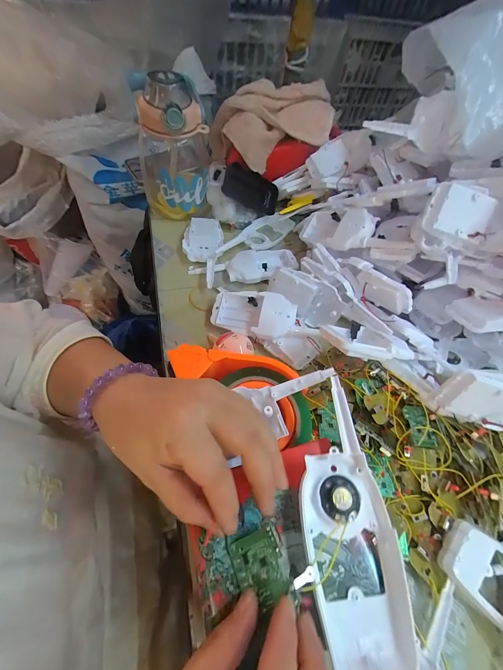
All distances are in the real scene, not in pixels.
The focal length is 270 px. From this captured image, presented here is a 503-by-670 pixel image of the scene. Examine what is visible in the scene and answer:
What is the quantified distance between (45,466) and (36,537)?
0.052 metres

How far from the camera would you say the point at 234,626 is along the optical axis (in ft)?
0.466

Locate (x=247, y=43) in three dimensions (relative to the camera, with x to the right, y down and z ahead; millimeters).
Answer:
(-10, -798, 743)

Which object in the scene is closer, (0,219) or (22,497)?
(22,497)

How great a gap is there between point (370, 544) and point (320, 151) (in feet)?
1.713

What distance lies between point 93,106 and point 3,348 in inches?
23.08

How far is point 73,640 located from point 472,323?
18.37 inches

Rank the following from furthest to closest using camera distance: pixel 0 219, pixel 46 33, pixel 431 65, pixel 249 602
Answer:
1. pixel 0 219
2. pixel 46 33
3. pixel 431 65
4. pixel 249 602

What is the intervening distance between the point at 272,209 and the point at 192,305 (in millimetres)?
254

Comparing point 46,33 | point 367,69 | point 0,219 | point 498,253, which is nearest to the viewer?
point 498,253

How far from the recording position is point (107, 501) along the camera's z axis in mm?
298

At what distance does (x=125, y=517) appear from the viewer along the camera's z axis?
30.6cm

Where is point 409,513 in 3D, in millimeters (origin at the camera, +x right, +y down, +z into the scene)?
(154, 173, 264)

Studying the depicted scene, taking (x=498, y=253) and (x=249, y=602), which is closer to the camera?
(x=249, y=602)

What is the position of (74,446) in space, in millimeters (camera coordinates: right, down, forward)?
(-179, 113, 274)

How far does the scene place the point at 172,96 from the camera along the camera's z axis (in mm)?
366

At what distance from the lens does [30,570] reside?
182 millimetres

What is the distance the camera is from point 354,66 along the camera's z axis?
0.900 metres

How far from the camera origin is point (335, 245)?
37.7 cm

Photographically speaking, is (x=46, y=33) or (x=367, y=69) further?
(x=367, y=69)

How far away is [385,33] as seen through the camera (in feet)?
2.806

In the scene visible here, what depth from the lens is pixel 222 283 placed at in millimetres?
420

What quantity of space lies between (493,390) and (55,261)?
1008 millimetres
